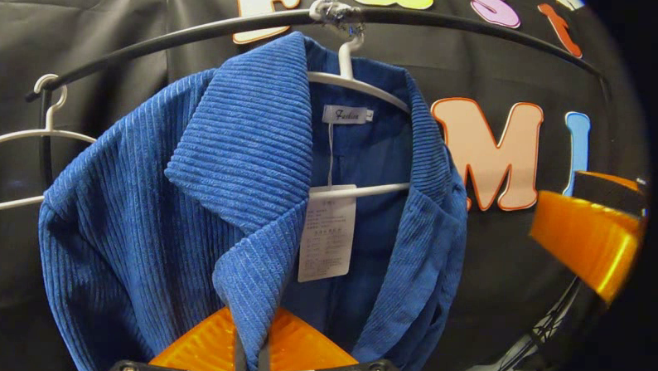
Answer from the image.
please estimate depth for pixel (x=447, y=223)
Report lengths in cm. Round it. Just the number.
23
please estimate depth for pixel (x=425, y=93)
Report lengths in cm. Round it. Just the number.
54
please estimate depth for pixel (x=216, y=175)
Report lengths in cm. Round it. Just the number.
10
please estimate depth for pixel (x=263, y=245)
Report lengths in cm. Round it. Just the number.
10
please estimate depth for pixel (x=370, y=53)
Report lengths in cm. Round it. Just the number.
55
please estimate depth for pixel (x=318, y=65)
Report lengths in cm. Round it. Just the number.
18
